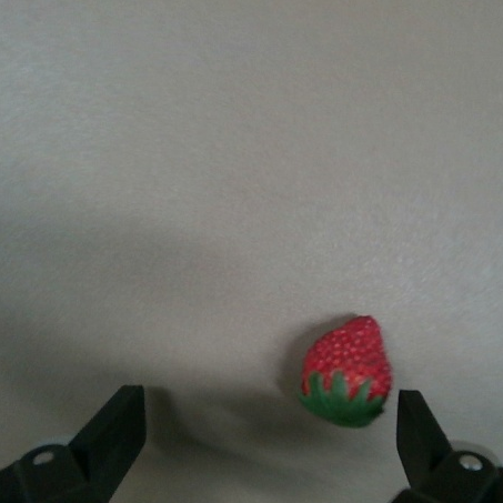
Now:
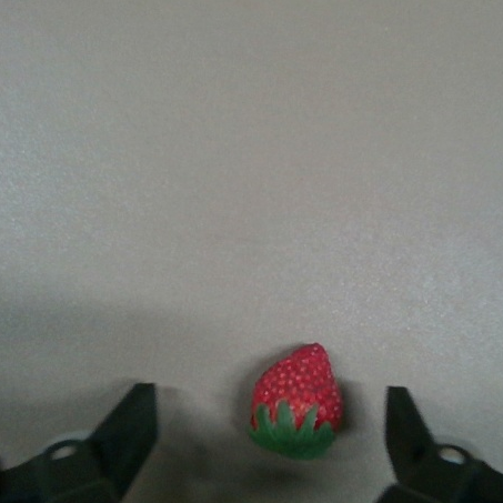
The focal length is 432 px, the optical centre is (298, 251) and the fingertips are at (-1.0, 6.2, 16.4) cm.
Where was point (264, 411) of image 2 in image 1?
[317, 379]
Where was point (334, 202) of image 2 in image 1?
[405, 177]
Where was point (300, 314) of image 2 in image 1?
[355, 285]
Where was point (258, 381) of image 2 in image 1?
[311, 348]
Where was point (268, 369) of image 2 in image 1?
[321, 337]
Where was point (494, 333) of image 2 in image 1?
out of view
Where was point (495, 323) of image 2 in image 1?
out of view
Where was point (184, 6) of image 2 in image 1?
out of view
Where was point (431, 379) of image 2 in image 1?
[473, 365]
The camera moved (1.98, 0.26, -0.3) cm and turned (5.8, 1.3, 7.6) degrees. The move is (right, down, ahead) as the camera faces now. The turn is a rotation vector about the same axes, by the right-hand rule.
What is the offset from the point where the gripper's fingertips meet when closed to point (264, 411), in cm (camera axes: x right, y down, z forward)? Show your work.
Same point in image 1: (317, 379)
Lens distortion: small
With the camera's turn undone = (317, 379) rotated by (-5.8, -1.3, -7.6) degrees = (328, 425)
Parallax in x = 328 - 264 = 64 px
Pixels from centre = 328 - 298 = 30 px
Depth = (focal length × move right - pixels from centre × move ahead) / parallax = (432 × 1.98 - 30 × (-0.3)) / 64 = (855.36 - (-9)) / 64 = 864.36 / 64 = 13.5 cm
Right of the camera = (x - centre x) × depth / focal length = (264 - 298) × 13.5 / 432 = -1.1 cm
Down from the camera = (y - centre y) × depth / focal length = (411 - 251) × 13.5 / 432 = 5.0 cm
Offset = (right, down, depth) - fingertips = (-1.1, 5.0, 13.5) - (-1.0, 6.2, 16.4) = (-0.1, -1.2, -2.9) cm
Would the fingertips close on that exact spot? maybe
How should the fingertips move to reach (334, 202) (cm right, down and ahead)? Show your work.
Same point in image 1: (405, 177)
Lens distortion: small
With the camera's turn undone = (405, 177) rotated by (-5.8, -1.3, -7.6) degrees = (386, 209)
Parallax in x = 386 - 334 = 52 px
Pixels from centre = 386 - 298 = 88 px
Depth = (focal length × move right - pixels from centre × move ahead) / parallax = (432 × 1.98 - 88 × (-0.3)) / 52 = (855.36 - (-26.4)) / 52 = 881.76 / 52 = 17.0 cm
Right of the camera = (x - centre x) × depth / focal length = (334 - 298) × 17.0 / 432 = 1.4 cm
Down from the camera = (y - centre y) × depth / focal length = (202 - 251) × 17.0 / 432 = -1.9 cm
Offset = (right, down, depth) - fingertips = (1.4, -1.9, 17.0) - (-1.0, 6.2, 16.4) = (2.4, -8.1, 0.6) cm
Would the fingertips close on that exact spot? no
